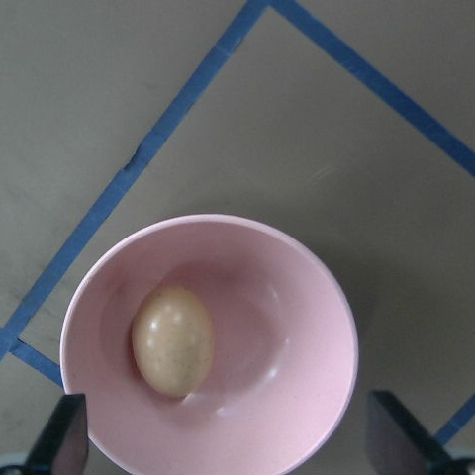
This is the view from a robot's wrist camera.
- What lateral offset do the fingertips have to make up to be aligned with the egg? In centimetres, please.
= 2.0 left
- how far do I still have to push forward to be even with the egg
In centimetres, please.
= 7.7
